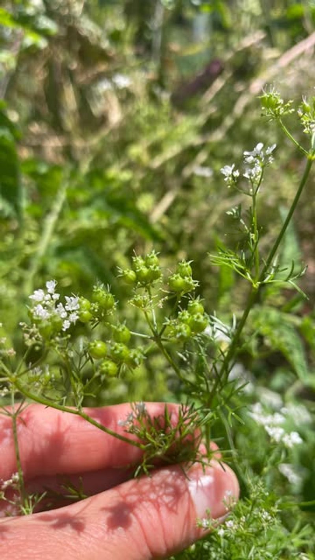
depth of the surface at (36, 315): 23.8cm.
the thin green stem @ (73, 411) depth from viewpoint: 24.5cm.
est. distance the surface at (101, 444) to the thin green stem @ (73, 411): 6.6cm.
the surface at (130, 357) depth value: 24.0cm.
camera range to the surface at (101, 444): 30.9cm.
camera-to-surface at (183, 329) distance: 23.7cm.
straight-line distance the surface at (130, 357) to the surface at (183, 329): 1.6cm.
